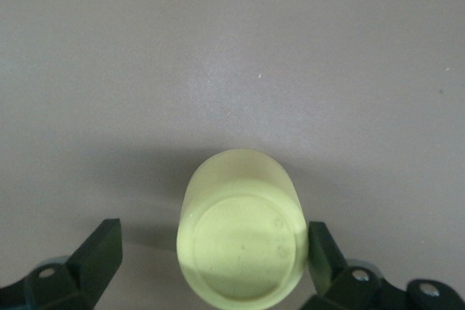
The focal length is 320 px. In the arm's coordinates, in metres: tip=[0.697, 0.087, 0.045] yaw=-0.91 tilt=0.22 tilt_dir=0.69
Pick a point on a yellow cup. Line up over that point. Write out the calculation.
Yellow cup: pixel (241, 235)
Spot straight below the gripper: (217, 229)
Error right in the picture ≈ 0.012 m
Error up in the picture ≈ 0.006 m
Picture right, in the arm's axes = (cos(yaw), sin(yaw)) = (cos(-0.91), sin(-0.91)) = (0.614, -0.790)
Picture up, in the arm's axes = (-sin(yaw), cos(yaw)) = (0.790, 0.614)
Move = error right · picture right + error up · picture up = 0.012 · (0.614, -0.790) + 0.006 · (0.790, 0.614) = (0.012, -0.006) m
Target = tip + move = (0.697, 0.087) + (0.012, -0.006) = (0.709, 0.081) m
Distance to move = √(0.012² + (-0.006)²) = 0.013 m
Already lined up (within 0.02 m)? 0.013 < 0.02, so yes
